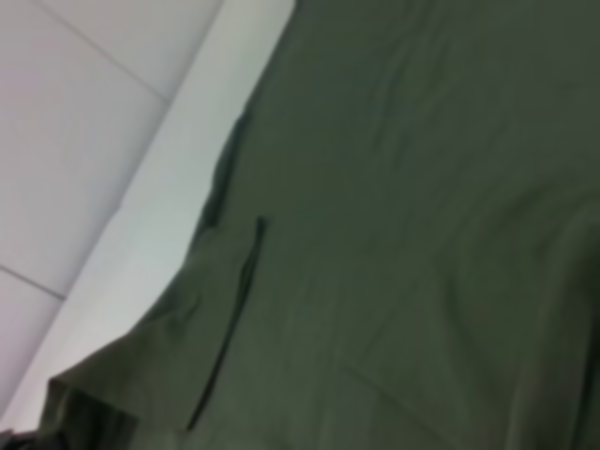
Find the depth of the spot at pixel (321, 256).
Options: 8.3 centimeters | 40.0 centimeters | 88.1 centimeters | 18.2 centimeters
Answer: 40.0 centimeters
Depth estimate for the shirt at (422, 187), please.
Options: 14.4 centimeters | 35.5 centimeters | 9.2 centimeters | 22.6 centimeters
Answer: 35.5 centimeters
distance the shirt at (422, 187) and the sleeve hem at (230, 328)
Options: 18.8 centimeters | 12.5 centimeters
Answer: 18.8 centimeters
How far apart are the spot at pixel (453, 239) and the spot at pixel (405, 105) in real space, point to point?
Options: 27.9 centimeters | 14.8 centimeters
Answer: 14.8 centimeters
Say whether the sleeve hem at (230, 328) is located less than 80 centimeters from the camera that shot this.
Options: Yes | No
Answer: Yes
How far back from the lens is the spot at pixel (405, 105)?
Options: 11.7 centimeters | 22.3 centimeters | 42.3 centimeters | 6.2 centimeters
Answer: 42.3 centimeters
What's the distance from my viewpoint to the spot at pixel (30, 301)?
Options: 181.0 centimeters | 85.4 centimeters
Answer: 85.4 centimeters
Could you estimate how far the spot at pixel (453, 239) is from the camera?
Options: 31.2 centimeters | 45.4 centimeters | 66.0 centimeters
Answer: 31.2 centimeters
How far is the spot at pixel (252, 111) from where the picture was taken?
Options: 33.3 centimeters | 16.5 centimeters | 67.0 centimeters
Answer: 67.0 centimeters
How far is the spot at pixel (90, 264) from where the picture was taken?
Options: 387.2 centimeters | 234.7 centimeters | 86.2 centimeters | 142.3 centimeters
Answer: 86.2 centimeters
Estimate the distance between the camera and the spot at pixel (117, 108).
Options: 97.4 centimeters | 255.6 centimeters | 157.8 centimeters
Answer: 97.4 centimeters
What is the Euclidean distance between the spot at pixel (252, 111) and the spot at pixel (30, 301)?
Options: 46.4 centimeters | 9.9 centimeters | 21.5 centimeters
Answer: 46.4 centimeters
